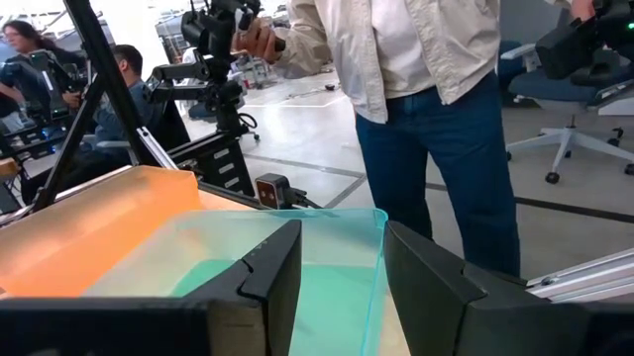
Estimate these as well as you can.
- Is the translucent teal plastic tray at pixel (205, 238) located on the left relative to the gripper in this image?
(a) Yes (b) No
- a
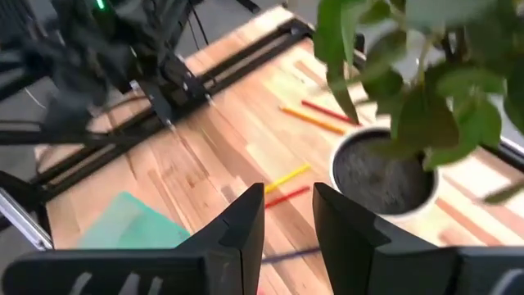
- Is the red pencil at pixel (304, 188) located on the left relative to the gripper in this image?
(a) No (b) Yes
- a
